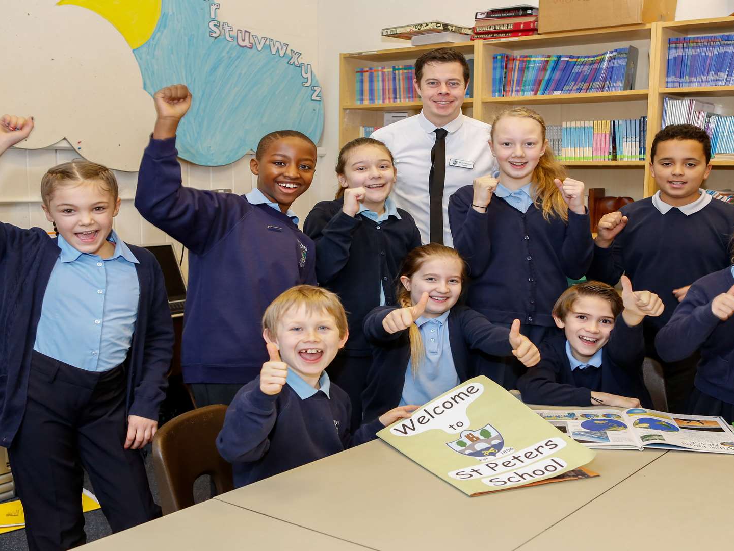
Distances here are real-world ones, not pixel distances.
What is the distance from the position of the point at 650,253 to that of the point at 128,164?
8.72 feet

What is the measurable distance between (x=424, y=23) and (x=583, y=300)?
2653mm

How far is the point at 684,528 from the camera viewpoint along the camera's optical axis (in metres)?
1.31

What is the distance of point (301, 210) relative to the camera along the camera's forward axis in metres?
5.24

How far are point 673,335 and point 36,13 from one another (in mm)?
3147

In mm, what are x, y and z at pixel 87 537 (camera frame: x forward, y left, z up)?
(2833, 998, -934)

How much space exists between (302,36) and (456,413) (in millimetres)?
3906

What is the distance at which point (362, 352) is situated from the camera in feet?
8.34

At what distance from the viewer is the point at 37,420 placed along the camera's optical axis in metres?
1.94

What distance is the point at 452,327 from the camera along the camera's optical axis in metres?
2.37

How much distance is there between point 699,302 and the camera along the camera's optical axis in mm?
2136

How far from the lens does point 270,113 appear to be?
15.9ft

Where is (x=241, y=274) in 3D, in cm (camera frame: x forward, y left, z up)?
(223, 35, 0)

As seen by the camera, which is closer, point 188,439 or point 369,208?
point 188,439

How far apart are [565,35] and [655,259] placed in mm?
1811

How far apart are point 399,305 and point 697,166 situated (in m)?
1.25

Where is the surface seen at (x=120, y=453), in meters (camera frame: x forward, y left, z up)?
(2.05, 0.64, -0.46)

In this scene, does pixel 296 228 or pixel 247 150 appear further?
pixel 247 150

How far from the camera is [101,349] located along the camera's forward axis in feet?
6.64

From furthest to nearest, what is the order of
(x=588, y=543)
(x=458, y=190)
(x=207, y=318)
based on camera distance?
(x=458, y=190) > (x=207, y=318) > (x=588, y=543)

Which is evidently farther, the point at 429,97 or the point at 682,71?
the point at 682,71

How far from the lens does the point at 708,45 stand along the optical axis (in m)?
3.87

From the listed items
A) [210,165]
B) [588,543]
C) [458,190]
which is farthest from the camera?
[210,165]
